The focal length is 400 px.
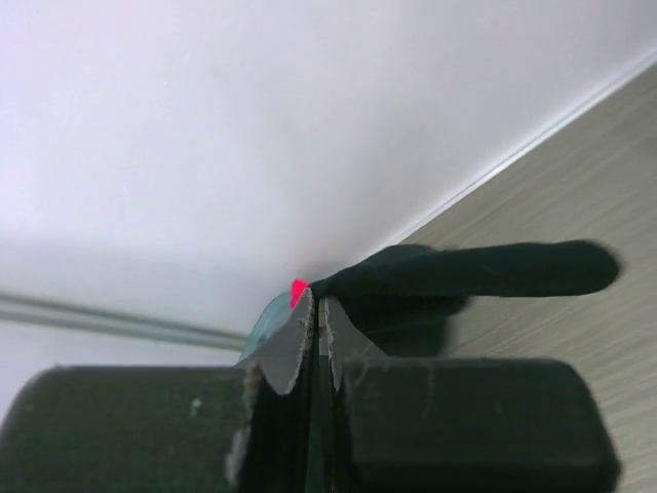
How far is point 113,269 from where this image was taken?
50.0cm

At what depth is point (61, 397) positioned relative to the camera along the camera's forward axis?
0.032 metres

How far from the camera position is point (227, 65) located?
0.347 metres

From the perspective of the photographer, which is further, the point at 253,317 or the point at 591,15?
the point at 253,317

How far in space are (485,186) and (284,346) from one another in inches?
21.79

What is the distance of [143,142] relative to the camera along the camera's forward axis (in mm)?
378

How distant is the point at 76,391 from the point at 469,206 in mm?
601

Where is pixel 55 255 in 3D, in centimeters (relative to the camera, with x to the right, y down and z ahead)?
(-31.0, 0.7, 45.2)

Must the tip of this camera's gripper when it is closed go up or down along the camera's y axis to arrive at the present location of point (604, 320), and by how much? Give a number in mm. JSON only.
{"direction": "down", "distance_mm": 62}

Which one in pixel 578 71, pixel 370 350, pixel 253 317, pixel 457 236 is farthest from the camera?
pixel 253 317

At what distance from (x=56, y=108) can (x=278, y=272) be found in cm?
36.4

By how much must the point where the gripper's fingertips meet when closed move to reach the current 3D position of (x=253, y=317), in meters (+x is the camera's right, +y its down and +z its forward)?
(-0.131, 0.103, 0.561)

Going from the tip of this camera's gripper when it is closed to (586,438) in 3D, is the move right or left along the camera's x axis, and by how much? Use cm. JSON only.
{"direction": "right", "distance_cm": 2.3}

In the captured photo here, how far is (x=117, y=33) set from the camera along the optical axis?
0.991 feet

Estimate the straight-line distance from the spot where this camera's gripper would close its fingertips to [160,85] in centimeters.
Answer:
28.7

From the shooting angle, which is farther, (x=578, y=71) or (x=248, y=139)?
(x=578, y=71)

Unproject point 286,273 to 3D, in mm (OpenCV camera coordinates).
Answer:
(-67, 39, 634)

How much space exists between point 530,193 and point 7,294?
2.174 ft

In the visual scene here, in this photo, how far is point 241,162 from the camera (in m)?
0.435

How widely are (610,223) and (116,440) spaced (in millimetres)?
561

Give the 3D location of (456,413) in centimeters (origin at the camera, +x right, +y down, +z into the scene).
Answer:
(1.0, 1.3, 3.2)

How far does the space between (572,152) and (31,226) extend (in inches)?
25.25

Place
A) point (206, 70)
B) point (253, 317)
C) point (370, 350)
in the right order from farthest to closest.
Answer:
point (253, 317)
point (206, 70)
point (370, 350)

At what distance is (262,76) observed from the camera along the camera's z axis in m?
0.365

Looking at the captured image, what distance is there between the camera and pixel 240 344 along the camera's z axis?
0.732 metres

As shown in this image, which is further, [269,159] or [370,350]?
[269,159]

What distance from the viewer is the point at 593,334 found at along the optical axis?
448 mm
